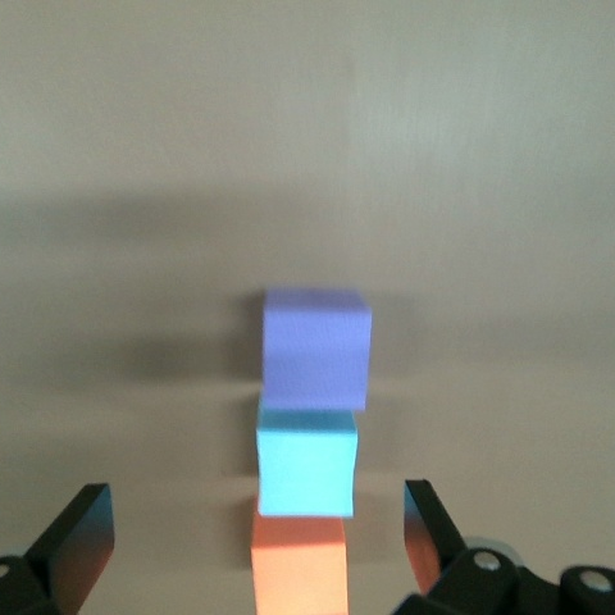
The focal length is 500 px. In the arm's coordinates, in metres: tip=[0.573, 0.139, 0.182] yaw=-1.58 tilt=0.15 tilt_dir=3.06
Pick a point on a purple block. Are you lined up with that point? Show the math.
Purple block: at (317, 349)
Going straight down, the gripper lands at: (272, 359)
Gap right in the picture ≈ 0.026 m
Gap up in the picture ≈ 0.005 m
Picture right, in the arm's axes = (cos(yaw), sin(yaw)) = (cos(-1.58), sin(-1.58)) = (-0.009, -1.000)
Picture up, in the arm's axes = (-sin(yaw), cos(yaw)) = (1.000, -0.009)
Move = gap right × picture right + gap up × picture up = 0.026 × (-0.009, -1.000) + 0.005 × (1.000, -0.009) = (0.005, -0.026) m
Goal = tip + move = (0.573, 0.139) + (0.005, -0.026) = (0.578, 0.113) m
Length of the move = √(0.005² + (-0.026)²) = 0.026 m
Lined up (within 0.02 m)? 0.026 ≥ 0.02, so no
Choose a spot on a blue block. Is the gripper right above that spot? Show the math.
Blue block: at (309, 461)
Going straight down, the gripper lands at: (272, 359)
Gap right in the picture ≈ 0.022 m
Gap up in the picture ≈ -0.071 m
Picture right, in the arm's axes = (cos(yaw), sin(yaw)) = (cos(-1.58), sin(-1.58)) = (-0.009, -1.000)
Picture up, in the arm's axes = (-sin(yaw), cos(yaw)) = (1.000, -0.009)
Move = gap right × picture right + gap up × picture up = 0.022 × (-0.009, -1.000) + (-0.071) × (1.000, -0.009) = (-0.071, -0.021) m
Goal = tip + move = (0.573, 0.139) + (-0.071, -0.021) = (0.502, 0.118) m
Length of the move = √((-0.071)² + (-0.021)²) = 0.074 m
Lined up (within 0.02 m)? 0.074 ≥ 0.02, so no
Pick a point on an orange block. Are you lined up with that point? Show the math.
Orange block: at (301, 572)
Going straight down, the gripper lands at: (272, 359)
Gap right in the picture ≈ 0.016 m
Gap up in the picture ≈ -0.155 m
Picture right, in the arm's axes = (cos(yaw), sin(yaw)) = (cos(-1.58), sin(-1.58)) = (-0.009, -1.000)
Picture up, in the arm's axes = (-sin(yaw), cos(yaw)) = (1.000, -0.009)
Move = gap right × picture right + gap up × picture up = 0.016 × (-0.009, -1.000) + (-0.155) × (1.000, -0.009) = (-0.155, -0.015) m
Goal = tip + move = (0.573, 0.139) + (-0.155, -0.015) = (0.418, 0.124) m
Length of the move = √((-0.155)² + (-0.015)²) = 0.156 m
Lined up (within 0.02 m)? 0.156 ≥ 0.02, so no
